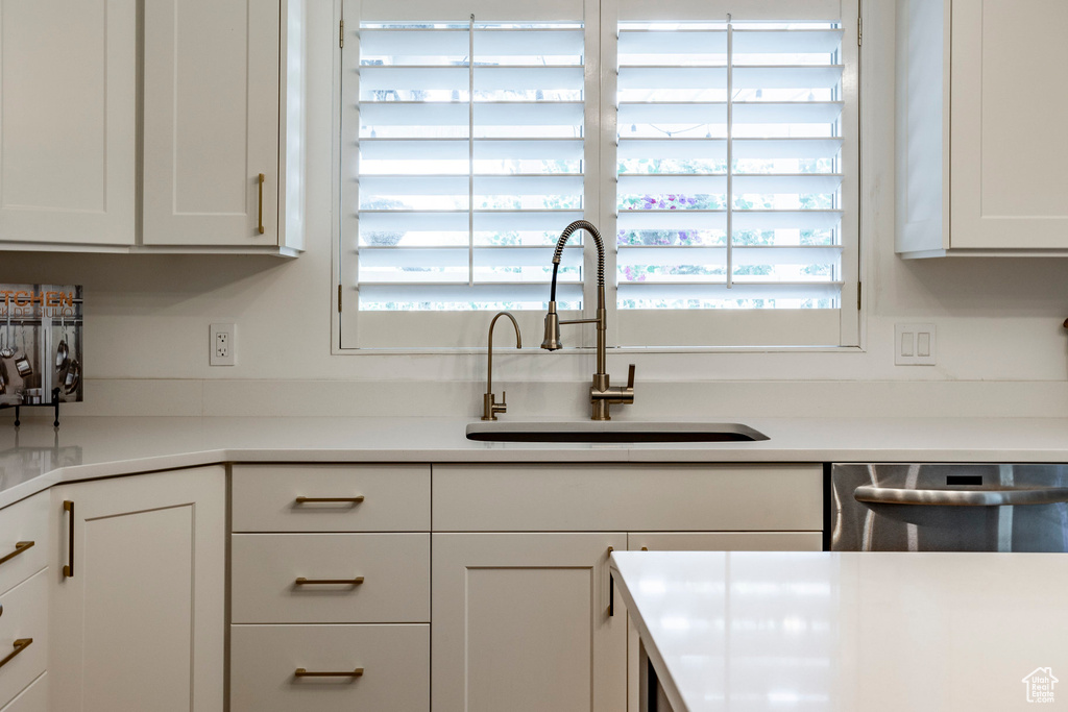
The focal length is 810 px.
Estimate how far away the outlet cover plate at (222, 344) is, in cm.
231.2
